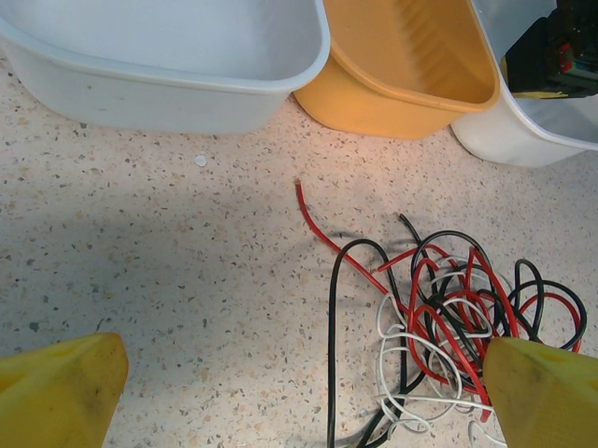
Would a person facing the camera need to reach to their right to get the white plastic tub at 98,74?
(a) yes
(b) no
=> (a) yes
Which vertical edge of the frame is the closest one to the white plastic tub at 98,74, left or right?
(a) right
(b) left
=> (b) left
